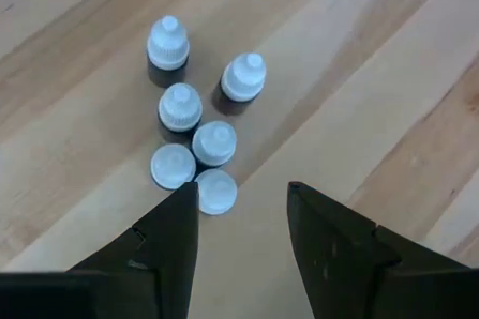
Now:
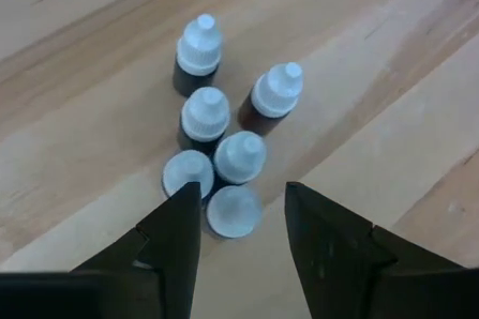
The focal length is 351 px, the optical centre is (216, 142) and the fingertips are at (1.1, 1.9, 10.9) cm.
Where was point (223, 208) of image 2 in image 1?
[204, 190]
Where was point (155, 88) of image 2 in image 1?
[132, 81]
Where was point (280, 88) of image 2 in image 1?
[245, 77]
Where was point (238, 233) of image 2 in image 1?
[219, 211]
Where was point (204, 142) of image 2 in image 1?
[181, 132]
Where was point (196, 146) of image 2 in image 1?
[175, 134]
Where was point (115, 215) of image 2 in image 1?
[110, 205]
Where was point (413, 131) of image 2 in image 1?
[377, 93]
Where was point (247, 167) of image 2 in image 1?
[221, 152]
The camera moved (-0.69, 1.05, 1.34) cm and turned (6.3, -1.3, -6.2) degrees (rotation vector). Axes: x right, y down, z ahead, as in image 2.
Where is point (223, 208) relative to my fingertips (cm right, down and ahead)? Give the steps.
Same point in image 1: (204, 190)
Lens distortion: small
Without the rotation = (204, 190) rotated by (-6.3, 1.3, 6.2) degrees = (204, 229)
Parallax in y = 229 - 208 = 21 px
Pixels from centre = 229 - 142 = 87 px
Depth = (focal length * move down - pixels from centre * move ahead) / parallax = (351 * 1.05 - 87 * 1.34) / 21 = (368.55 - 116.58) / 21 = 251.97 / 21 = 12.0 cm
Right of the camera = (x - centre x) * depth / focal length = (223 - 216) * 12.0 / 351 = 0.2 cm
Down from the camera = (y - centre y) * depth / focal length = (208 - 142) * 12.0 / 351 = 2.3 cm
Offset = (right, down, depth) - fingertips = (0.2, 2.3, 12.0) - (1.1, 1.9, 10.9) = (-0.9, 0.4, 1.1) cm
Is that point where the fingertips would close? maybe
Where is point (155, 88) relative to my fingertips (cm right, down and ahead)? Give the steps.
Same point in image 1: (132, 81)
Lens distortion: small
Without the rotation = (132, 81) rotated by (-6.3, 1.3, 6.2) degrees = (146, 112)
Parallax in y = 112 - 88 = 24 px
Pixels from centre = 112 - 142 = -30 px
Depth = (focal length * move down - pixels from centre * move ahead) / parallax = (351 * 1.05 - (-30) * 1.34) / 24 = (368.55 - (-40.2)) / 24 = 408.75 / 24 = 17.0 cm
Right of the camera = (x - centre x) * depth / focal length = (155 - 216) * 17.0 / 351 = -3.0 cm
Down from the camera = (y - centre y) * depth / focal length = (88 - 142) * 17.0 / 351 = -2.6 cm
Offset = (right, down, depth) - fingertips = (-3.0, -2.6, 17.0) - (1.1, 1.9, 10.9) = (-4.1, -4.5, 6.1) cm
Is that point where the fingertips would close? no
